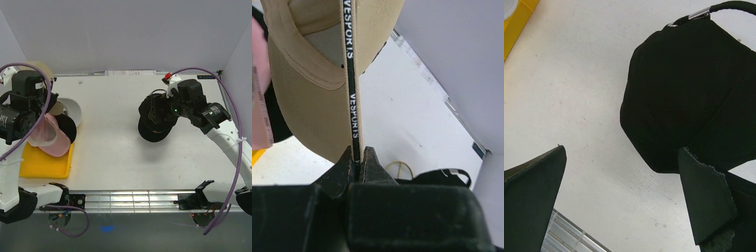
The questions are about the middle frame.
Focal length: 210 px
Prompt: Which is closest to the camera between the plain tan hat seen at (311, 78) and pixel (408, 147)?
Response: plain tan hat seen at (311, 78)

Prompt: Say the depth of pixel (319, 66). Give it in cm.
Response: 15.9

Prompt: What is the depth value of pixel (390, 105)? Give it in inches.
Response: 26.8

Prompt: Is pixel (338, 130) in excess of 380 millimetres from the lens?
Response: nope

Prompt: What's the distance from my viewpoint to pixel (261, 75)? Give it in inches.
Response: 13.0

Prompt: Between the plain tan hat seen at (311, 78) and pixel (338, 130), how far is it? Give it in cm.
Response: 4.8

